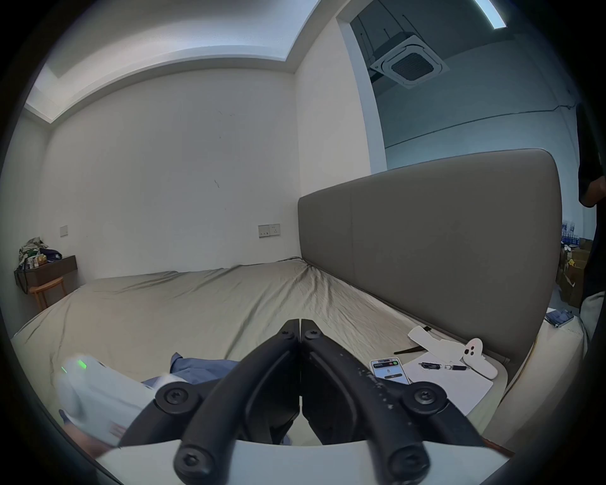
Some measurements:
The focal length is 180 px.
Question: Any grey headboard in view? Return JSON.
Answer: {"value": true}

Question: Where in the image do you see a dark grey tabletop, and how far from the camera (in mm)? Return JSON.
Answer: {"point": null, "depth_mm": null}

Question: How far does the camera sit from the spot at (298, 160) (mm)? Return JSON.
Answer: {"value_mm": 1427}

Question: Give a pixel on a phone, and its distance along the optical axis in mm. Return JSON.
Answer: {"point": [389, 371], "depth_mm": 307}

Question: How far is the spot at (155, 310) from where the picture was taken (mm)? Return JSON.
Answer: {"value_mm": 590}

